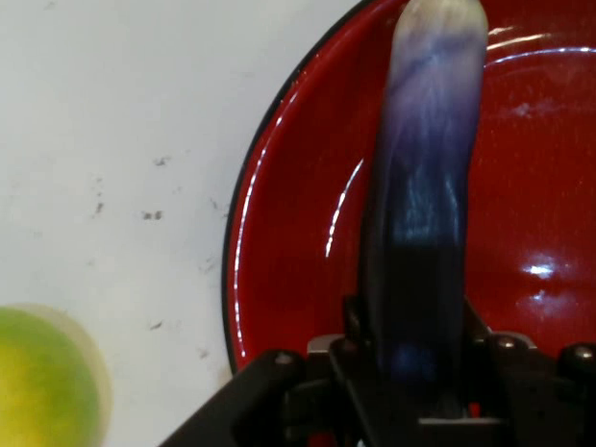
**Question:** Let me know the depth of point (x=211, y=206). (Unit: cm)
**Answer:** 25

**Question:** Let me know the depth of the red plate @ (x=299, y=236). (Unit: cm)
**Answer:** 23

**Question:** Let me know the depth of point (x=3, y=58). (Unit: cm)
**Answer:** 28

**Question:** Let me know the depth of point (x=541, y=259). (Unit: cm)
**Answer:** 22

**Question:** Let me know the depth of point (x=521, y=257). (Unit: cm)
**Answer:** 22

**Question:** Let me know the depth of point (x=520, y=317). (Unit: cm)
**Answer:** 22

